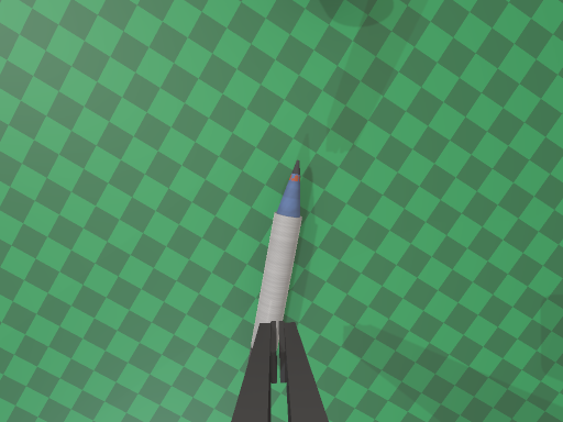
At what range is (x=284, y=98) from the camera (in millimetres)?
129

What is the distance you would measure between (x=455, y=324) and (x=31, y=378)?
185 millimetres

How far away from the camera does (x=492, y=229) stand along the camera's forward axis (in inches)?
5.43

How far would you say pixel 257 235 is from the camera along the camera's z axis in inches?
5.37

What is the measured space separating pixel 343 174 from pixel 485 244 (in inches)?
2.65

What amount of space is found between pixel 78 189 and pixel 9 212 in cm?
3.0

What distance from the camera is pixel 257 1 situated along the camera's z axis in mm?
124

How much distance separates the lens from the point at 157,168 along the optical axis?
13.2 cm

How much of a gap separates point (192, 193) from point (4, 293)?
90mm

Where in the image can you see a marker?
(280,256)

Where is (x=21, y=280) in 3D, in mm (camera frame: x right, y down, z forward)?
(-108, 29, 137)

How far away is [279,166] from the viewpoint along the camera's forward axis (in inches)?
5.22

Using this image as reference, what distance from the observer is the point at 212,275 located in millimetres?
138

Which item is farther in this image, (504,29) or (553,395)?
(553,395)

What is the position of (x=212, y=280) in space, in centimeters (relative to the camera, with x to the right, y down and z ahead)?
(-2.9, 2.9, 13.9)

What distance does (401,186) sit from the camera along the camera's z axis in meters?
0.135

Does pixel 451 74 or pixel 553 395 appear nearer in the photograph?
pixel 451 74
